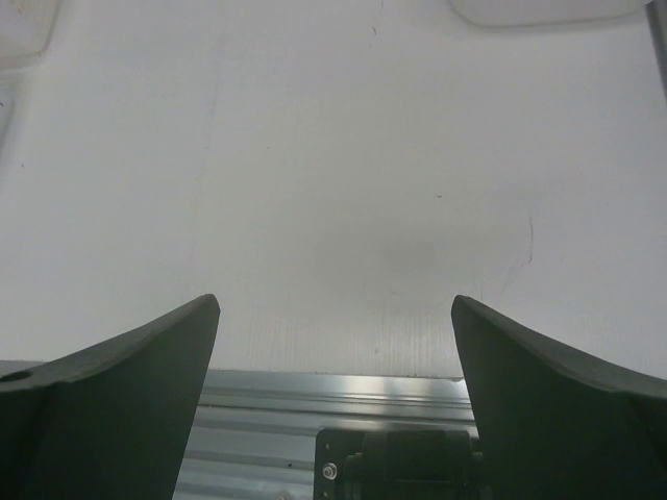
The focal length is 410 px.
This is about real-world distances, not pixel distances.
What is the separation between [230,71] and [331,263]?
31.0 centimetres

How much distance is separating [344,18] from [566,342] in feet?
1.522

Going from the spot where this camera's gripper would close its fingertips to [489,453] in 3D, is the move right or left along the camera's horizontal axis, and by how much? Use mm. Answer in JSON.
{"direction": "right", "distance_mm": 43}

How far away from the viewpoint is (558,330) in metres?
0.368

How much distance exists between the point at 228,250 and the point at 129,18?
1.441ft

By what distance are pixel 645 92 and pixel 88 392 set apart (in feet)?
1.745

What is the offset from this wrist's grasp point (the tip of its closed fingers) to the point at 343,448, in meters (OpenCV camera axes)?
(0.007, 0.109, 0.117)

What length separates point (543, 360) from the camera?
8.4 cm

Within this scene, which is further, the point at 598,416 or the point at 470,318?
the point at 470,318

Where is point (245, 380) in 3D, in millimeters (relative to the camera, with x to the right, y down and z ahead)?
(-92, 128, 417)

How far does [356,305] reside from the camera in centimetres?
41.4

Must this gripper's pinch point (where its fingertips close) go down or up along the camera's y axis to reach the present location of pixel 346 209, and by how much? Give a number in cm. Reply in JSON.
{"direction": "up", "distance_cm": 6.8}

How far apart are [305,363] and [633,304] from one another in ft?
1.007

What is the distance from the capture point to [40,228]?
538mm

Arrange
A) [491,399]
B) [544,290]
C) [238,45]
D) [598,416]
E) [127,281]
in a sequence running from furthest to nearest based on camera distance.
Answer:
[238,45] > [127,281] > [544,290] > [491,399] > [598,416]

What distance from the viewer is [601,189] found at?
1.293 ft

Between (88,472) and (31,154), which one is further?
(31,154)

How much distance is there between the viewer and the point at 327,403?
0.392 meters

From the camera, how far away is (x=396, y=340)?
1.301 feet

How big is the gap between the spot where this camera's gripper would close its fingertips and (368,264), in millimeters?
277

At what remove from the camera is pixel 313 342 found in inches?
16.28

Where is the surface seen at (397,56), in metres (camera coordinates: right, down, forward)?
(0.076, -0.242, 0.491)

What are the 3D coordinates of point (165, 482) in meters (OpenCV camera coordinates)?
(-0.043, 0.058, 0.103)

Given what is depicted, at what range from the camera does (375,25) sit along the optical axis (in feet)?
1.678

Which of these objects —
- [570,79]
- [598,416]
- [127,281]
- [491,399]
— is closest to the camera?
[598,416]

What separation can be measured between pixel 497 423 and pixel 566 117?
422 millimetres

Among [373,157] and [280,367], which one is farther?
[373,157]
